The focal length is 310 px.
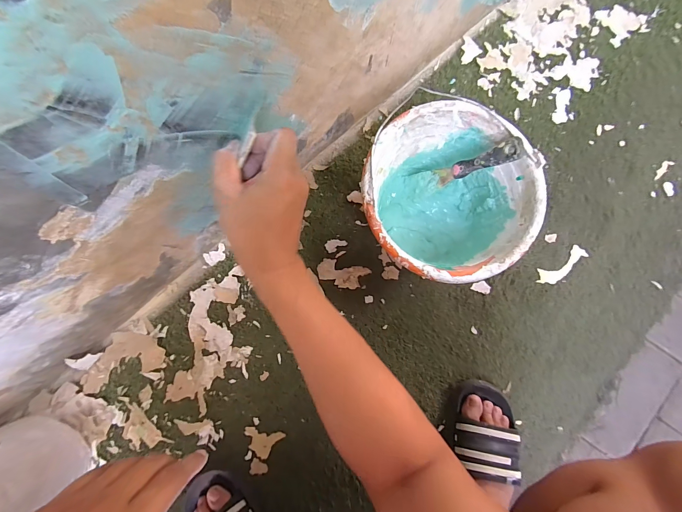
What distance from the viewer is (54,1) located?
166 mm

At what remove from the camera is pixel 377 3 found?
0.357 m

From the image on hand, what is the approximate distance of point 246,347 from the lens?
0.547 m

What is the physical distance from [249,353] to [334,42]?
477 mm

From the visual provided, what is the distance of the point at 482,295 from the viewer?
560mm

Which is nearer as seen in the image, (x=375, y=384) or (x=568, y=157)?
(x=375, y=384)

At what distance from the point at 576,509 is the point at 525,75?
0.693m

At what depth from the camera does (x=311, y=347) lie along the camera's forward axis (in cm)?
28.5

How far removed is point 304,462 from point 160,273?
397mm

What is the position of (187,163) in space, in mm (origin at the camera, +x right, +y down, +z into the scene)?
(-166, -100, 339)

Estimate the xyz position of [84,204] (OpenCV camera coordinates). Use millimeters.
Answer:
(-234, -47, 287)

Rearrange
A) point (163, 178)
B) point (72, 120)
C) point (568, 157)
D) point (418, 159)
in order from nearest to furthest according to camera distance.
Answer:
point (72, 120)
point (163, 178)
point (418, 159)
point (568, 157)

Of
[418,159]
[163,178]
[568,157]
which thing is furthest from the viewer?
[568,157]

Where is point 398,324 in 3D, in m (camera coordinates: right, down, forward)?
(0.102, 0.120, 0.551)

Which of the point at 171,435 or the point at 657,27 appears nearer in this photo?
the point at 171,435

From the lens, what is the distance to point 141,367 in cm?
54.0

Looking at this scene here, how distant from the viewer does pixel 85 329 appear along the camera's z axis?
48.1 cm

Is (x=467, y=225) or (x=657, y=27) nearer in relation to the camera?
(x=467, y=225)

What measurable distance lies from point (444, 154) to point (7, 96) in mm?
505

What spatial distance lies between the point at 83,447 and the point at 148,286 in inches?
11.08

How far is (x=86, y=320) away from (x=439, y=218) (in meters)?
0.579

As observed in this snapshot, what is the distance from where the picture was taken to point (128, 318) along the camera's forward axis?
55.1cm

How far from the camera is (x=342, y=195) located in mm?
566
